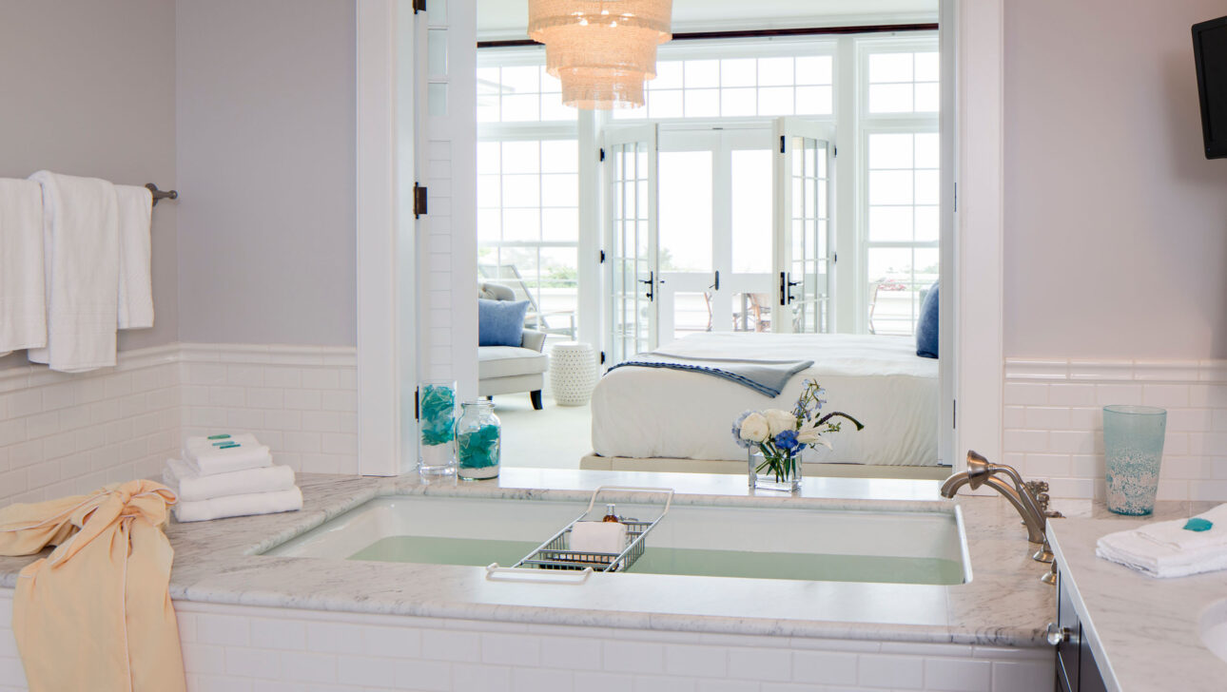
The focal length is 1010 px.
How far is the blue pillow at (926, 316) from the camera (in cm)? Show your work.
Endpoints: (936, 282), (935, 358)
Real size ~ 38.1 cm
Apparent size = sqrt((936 - 935)**2 + (358 - 282)**2) = 76 px
Depth = focal length * real size / apparent size = 1010 * 38.1 / 76 = 506.3 cm
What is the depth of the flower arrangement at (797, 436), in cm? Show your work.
Endpoints: (751, 474), (833, 411)
Real size ~ 27.1 cm
Apparent size = sqrt((833 - 751)**2 + (474 - 411)**2) = 103 px
Depth = focal length * real size / apparent size = 1010 * 27.1 / 103 = 265.7 cm
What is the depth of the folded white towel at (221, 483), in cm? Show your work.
Endpoints: (163, 477), (294, 485)
Real size ~ 32.0 cm
Apparent size = sqrt((294 - 163)**2 + (485 - 477)**2) = 131 px
Depth = focal length * real size / apparent size = 1010 * 32.0 / 131 = 246.7 cm
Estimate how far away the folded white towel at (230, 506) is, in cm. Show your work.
Endpoints: (174, 515), (302, 497)
Real size ~ 31.1 cm
Apparent size = sqrt((302 - 174)**2 + (515 - 497)**2) = 129 px
Depth = focal length * real size / apparent size = 1010 * 31.1 / 129 = 243.5 cm
